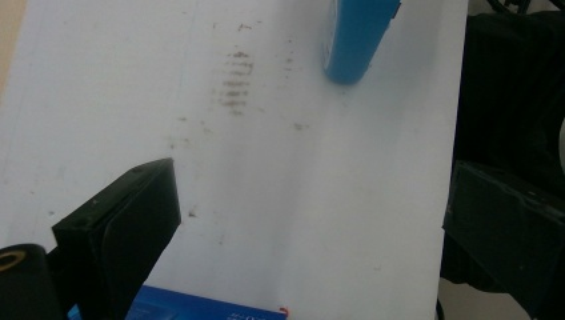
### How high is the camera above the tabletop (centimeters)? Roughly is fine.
30 cm

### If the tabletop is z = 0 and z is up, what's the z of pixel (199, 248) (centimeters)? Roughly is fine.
0 cm

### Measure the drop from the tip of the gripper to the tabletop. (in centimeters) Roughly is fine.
19 cm

